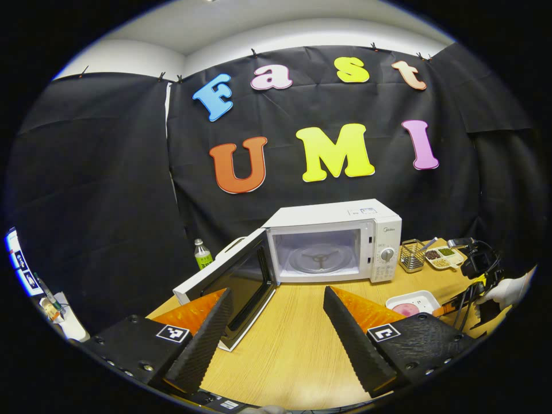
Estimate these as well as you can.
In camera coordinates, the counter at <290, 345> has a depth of 300 millimeters.
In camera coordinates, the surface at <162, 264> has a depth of 776 millimeters.
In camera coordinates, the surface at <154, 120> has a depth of 756 millimeters.
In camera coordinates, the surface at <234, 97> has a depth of 801 millimeters.
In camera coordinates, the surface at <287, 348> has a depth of 290 millimeters.
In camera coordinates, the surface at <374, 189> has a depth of 751 millimeters.
